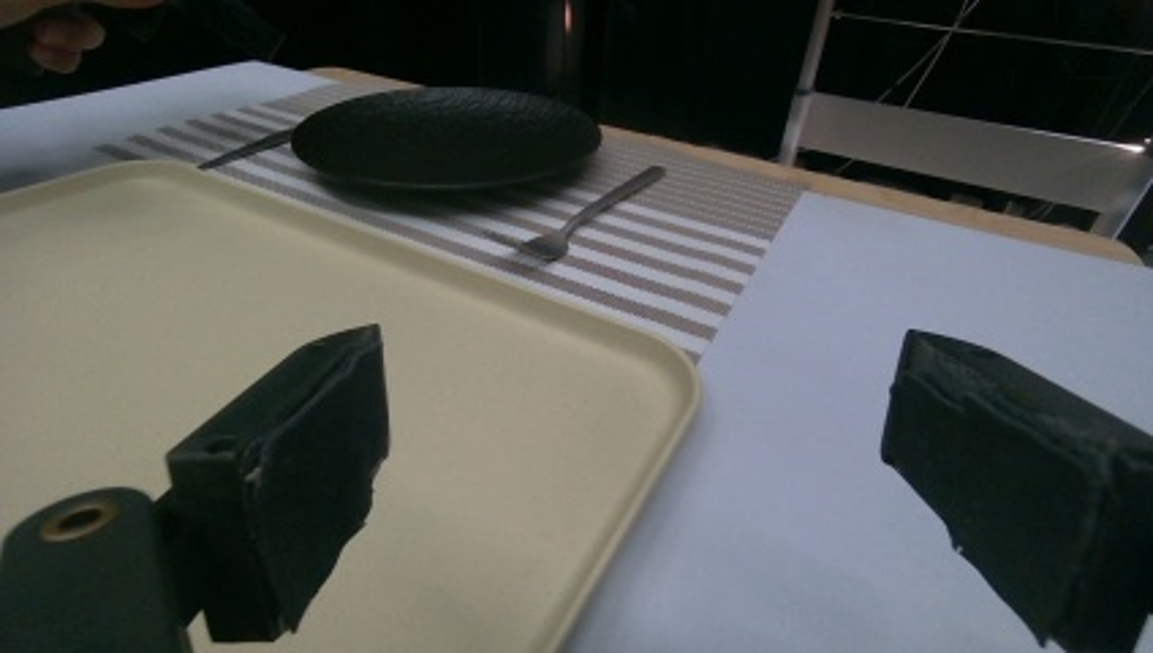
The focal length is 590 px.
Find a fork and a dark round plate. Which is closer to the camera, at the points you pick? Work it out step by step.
Fork: pixel (545, 248), depth ≈ 32.2 cm
Dark round plate: pixel (439, 140), depth ≈ 43.2 cm
Compare the depths: 32.2 < 43.2
Closer: fork
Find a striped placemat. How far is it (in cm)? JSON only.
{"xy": [662, 259], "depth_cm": 32.2}
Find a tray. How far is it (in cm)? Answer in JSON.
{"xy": [178, 276], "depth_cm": 28.1}
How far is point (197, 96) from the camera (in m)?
0.519
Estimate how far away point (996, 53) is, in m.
1.525
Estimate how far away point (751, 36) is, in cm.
176.8
